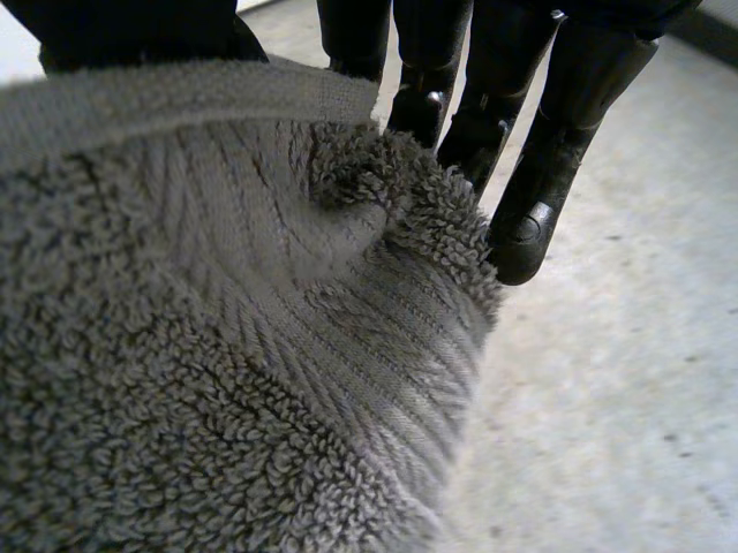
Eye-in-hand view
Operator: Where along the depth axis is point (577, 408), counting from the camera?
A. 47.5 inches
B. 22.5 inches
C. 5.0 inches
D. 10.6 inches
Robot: B.
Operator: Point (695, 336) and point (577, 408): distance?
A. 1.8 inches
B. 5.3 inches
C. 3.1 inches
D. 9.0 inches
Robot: D.
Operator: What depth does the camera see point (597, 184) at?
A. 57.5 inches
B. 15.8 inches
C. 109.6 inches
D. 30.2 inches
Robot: D.
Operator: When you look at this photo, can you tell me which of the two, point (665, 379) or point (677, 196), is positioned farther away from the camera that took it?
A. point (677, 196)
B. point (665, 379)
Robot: A.
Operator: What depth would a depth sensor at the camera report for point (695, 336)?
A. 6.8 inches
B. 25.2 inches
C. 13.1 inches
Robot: B.
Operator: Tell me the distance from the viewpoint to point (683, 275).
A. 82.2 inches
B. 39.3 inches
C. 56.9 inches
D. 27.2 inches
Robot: D.
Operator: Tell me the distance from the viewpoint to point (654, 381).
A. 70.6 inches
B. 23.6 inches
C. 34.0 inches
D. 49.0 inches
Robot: B.
